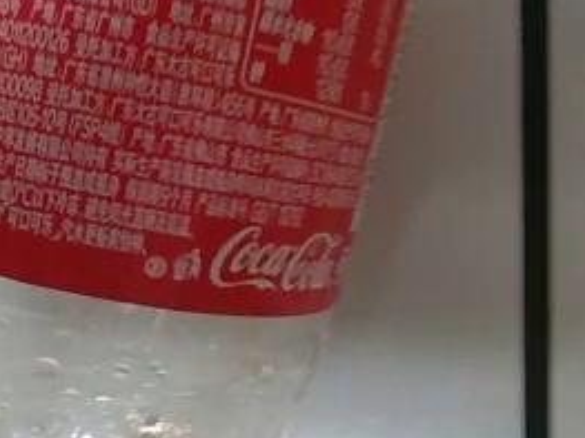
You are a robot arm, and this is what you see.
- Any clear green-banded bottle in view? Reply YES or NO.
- NO
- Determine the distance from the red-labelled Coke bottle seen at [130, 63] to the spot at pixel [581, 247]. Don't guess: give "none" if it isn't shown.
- 7.7cm
